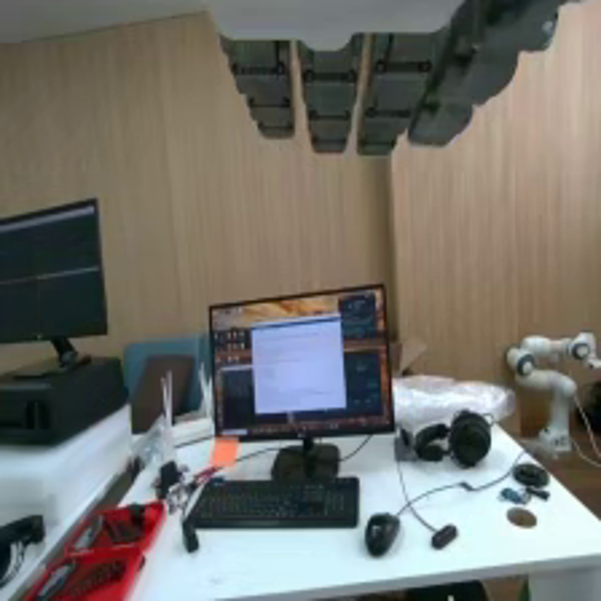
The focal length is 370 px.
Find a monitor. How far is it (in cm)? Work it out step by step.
Pixel: (307, 368)
Endpoints: (215, 389), (389, 377)
Span in pixels = √((389 - 215)² + (389 - 377)²) = 174 px
Real span ≈ 51.6 cm
Depth = focal length × real span / span in pixels = 370 × 51.6 / 174 = 109.7 cm
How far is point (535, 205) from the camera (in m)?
2.487
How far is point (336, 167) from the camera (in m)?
2.586
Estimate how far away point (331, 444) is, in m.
1.179
